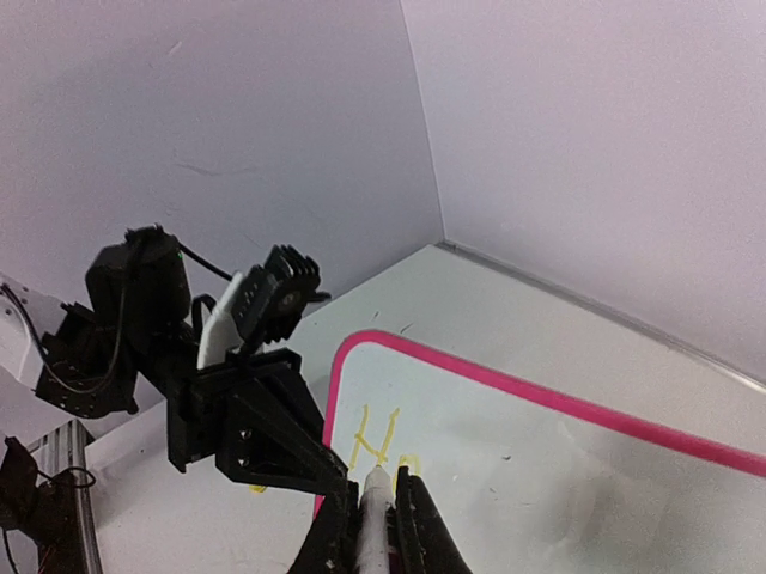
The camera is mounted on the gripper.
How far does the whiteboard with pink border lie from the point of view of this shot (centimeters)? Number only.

13.8

